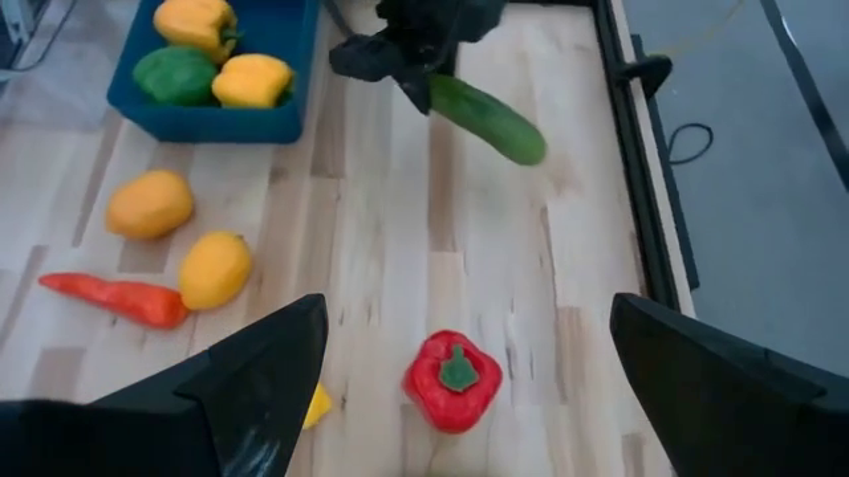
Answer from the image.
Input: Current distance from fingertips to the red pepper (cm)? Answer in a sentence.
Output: The distance from the fingertips to the red pepper is 23.4 cm.
